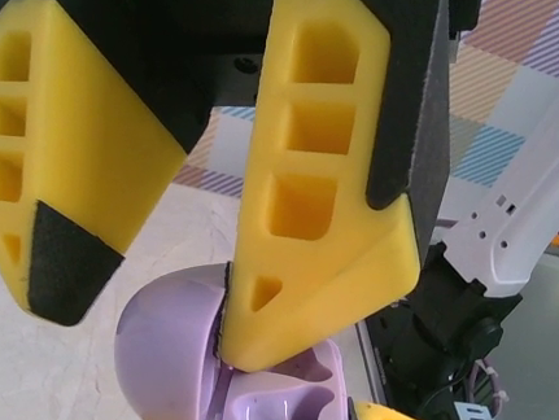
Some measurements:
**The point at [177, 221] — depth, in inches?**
Close to 23.1 in.

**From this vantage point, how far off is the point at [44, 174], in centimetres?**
Somewhere near 9.7 cm.

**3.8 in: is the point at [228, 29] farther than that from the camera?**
yes

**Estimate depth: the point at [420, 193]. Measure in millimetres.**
Estimated at 77 mm.

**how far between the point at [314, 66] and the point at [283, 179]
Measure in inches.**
That's roughly 0.8 in.

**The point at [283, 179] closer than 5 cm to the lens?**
no

